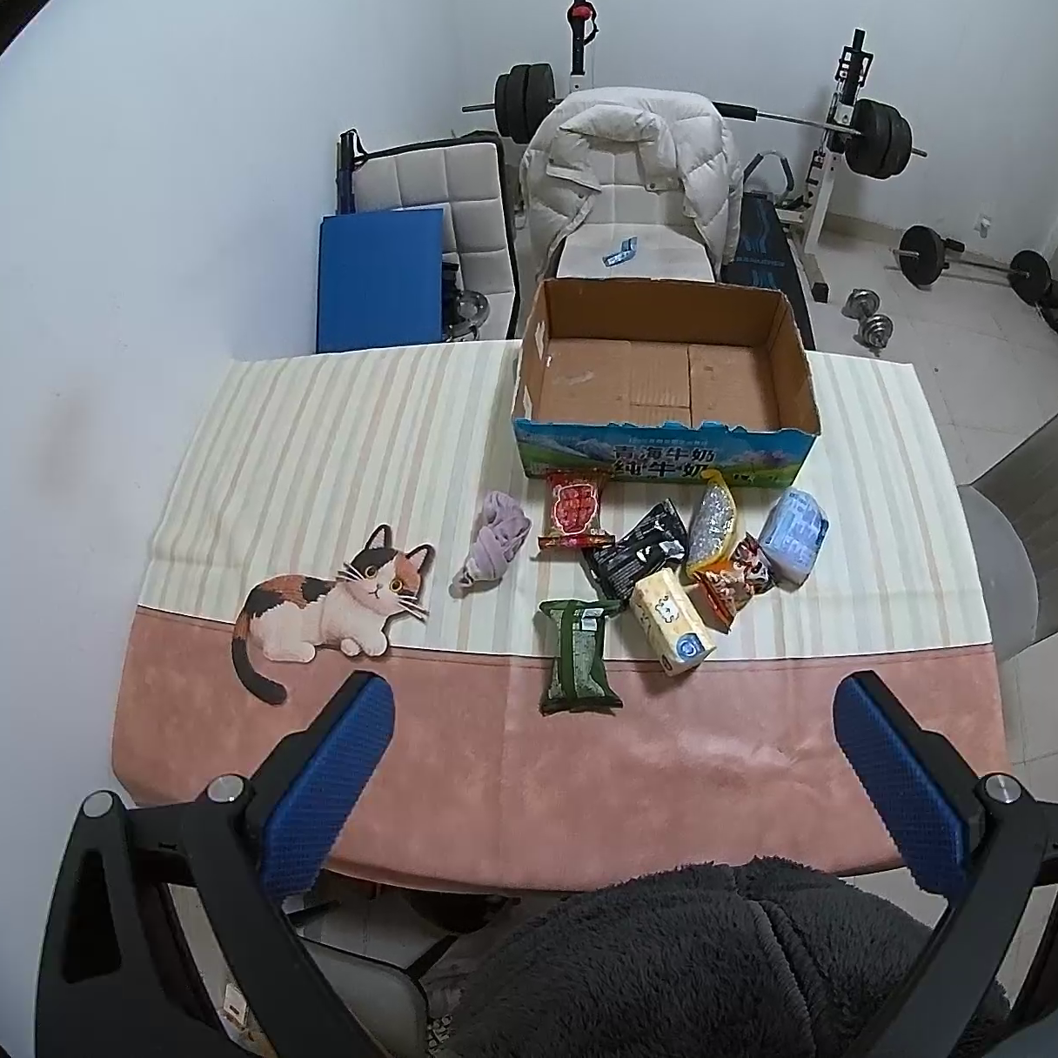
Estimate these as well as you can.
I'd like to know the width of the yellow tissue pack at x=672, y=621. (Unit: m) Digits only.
0.055
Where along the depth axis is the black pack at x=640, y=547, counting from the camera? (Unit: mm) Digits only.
585
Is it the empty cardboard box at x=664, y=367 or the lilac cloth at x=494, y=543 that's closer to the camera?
lilac cloth
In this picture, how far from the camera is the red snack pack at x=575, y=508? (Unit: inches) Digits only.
23.8
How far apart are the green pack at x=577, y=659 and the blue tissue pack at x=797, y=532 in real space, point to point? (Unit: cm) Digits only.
28.1
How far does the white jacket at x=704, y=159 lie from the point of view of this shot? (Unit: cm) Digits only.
118.5
